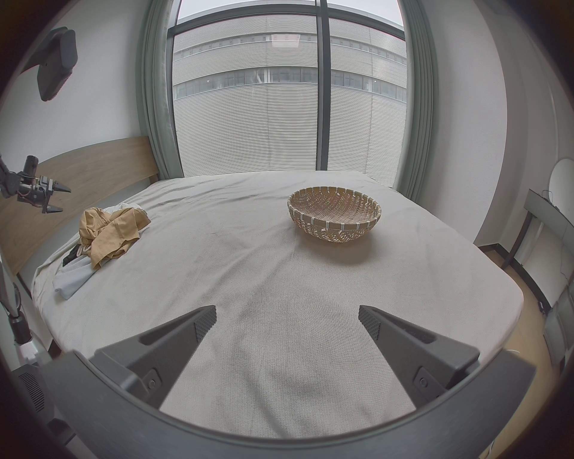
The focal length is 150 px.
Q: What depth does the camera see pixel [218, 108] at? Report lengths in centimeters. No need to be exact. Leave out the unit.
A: 111
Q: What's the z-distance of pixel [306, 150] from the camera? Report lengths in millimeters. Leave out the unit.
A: 1370
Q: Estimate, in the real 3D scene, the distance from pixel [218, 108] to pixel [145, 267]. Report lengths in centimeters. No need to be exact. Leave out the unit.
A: 147
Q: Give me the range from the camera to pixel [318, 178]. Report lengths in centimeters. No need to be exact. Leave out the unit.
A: 103
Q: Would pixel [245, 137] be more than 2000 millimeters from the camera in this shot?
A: nope
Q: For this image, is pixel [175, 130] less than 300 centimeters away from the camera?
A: yep
